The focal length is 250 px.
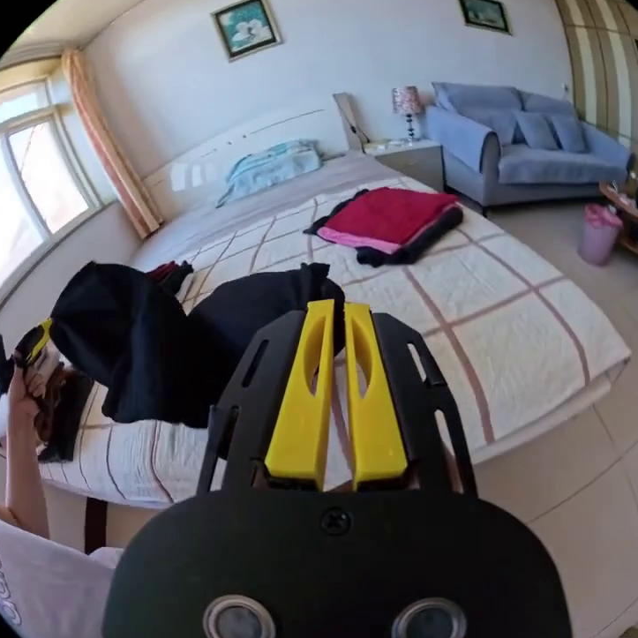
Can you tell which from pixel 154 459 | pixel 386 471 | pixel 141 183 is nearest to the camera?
pixel 386 471

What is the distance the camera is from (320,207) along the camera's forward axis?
0.98 m

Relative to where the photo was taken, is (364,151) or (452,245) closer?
(452,245)

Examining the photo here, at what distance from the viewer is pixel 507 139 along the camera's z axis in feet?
4.97

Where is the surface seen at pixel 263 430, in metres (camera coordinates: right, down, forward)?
(-0.017, 0.032, 0.067)

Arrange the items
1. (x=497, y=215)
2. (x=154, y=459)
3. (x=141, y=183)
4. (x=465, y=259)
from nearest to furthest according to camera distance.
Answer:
(x=154, y=459)
(x=465, y=259)
(x=497, y=215)
(x=141, y=183)

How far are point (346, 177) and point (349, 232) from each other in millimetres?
800

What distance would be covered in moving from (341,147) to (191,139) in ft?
4.79

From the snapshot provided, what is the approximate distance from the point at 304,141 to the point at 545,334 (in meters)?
2.37

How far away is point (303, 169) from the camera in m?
1.73

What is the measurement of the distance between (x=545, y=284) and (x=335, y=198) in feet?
2.89

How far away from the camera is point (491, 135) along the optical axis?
114.7 cm

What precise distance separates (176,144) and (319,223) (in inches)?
91.47

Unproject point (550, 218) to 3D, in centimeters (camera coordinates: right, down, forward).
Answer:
(196.1, -92.2, 143.6)

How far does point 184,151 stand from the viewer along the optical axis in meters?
1.95

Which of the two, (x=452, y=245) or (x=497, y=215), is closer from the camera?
(x=452, y=245)

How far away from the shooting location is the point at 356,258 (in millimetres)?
615

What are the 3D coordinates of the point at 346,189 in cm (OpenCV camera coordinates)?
(11.9, -61.4, 107.7)

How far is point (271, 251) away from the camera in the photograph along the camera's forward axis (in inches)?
32.23

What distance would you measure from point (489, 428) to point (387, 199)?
66.4 cm

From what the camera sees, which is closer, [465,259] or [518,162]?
[465,259]

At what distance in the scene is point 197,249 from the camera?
46.76 inches

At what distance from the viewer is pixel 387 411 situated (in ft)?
0.23
